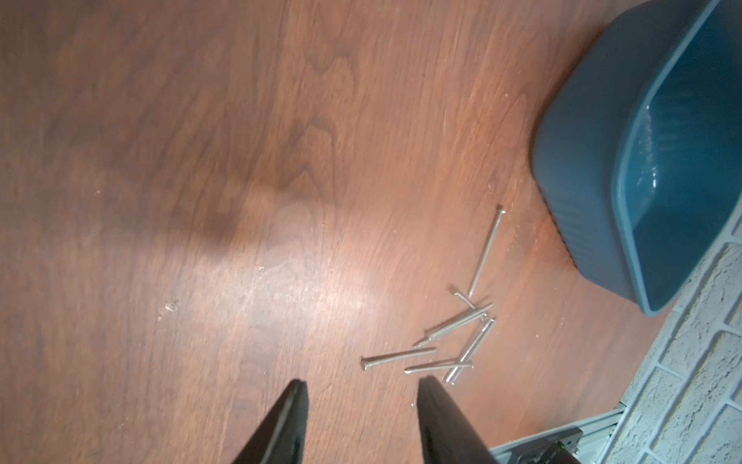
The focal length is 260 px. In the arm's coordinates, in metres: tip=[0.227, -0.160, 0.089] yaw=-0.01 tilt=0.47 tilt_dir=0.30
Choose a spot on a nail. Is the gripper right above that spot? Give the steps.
Nail: pixel (372, 361)
Where the gripper would land: (313, 282)
Error right in the image: about 0.042 m
Error up in the image: about -0.075 m
Image right, in the arm's axes = (cos(yaw), sin(yaw)) = (cos(-0.01), sin(-0.01)) = (1.000, -0.010)
Image up, in the arm's axes = (-sin(yaw), cos(yaw)) = (0.010, 1.000)
Move = error right * image right + error up * image up = 0.042 * (1.000, -0.010) + (-0.075) * (0.010, 1.000) = (0.041, -0.075) m
Target = tip + move = (0.227, -0.160) + (0.041, -0.075) = (0.268, -0.235) m
Length of the move = sqrt(0.041^2 + (-0.075)^2) = 0.085 m
Lined up (within 0.02 m)? 0.085 >= 0.02, so no
